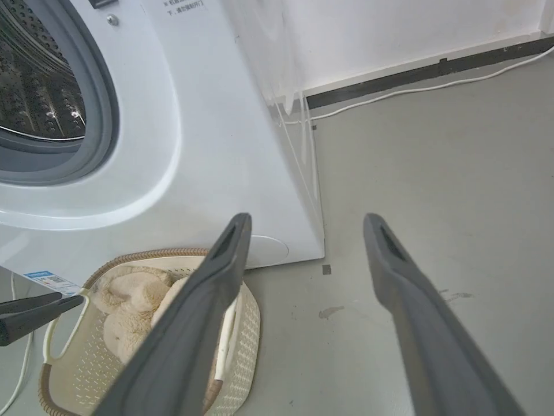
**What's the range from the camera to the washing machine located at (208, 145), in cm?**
34.7 cm

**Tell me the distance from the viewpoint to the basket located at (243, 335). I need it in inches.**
16.4 in

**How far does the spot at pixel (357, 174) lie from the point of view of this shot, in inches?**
27.1 in

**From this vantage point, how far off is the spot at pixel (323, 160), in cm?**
75.9 cm

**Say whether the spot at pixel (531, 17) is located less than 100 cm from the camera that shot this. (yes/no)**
yes

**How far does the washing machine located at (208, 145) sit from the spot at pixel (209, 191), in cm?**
7.7 cm

